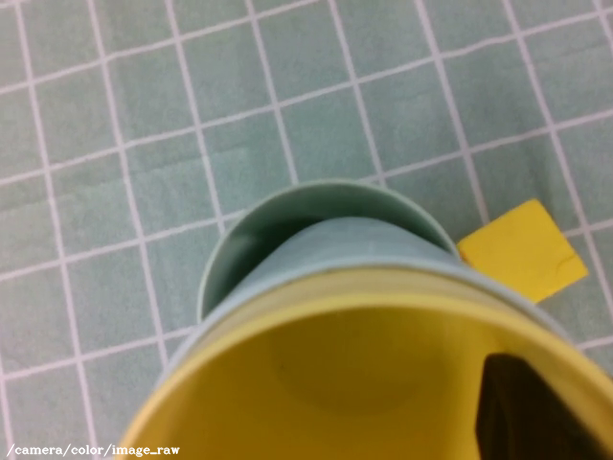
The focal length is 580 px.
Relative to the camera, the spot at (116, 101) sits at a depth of twelve inches.
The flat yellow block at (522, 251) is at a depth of ten inches.
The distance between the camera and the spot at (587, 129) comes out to eleven inches.
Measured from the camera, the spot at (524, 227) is ten inches away.
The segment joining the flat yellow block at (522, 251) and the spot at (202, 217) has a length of six inches.
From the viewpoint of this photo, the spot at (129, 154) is twelve inches away.
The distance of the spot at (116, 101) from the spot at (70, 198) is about two inches.
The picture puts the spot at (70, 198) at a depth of twelve inches.
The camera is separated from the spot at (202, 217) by eleven inches.
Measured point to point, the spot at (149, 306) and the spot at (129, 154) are three inches apart.
